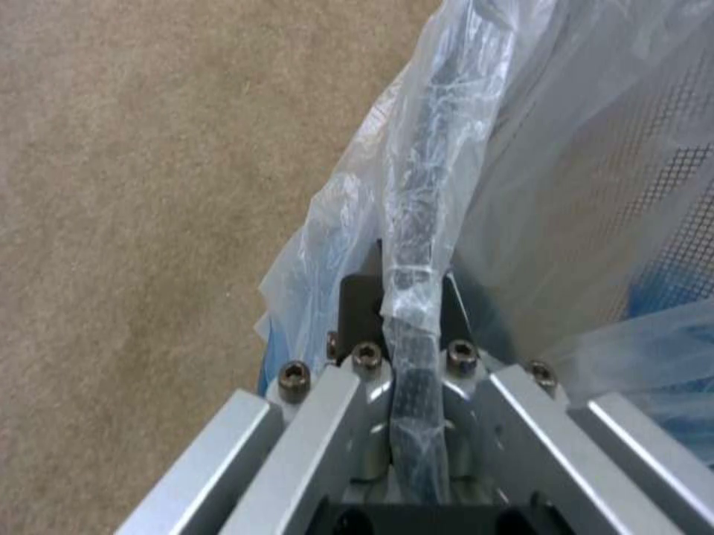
Point <229, 368> sits 13.8in from the camera.
Point <69, 346> is at a depth of 13.0in.
Seen from the camera, point <132, 264> lies further off than point <475, 386> by about 10.4in.
Measured from the camera, the closer of point <346, 134> and point <139, 473> is point <139, 473>.
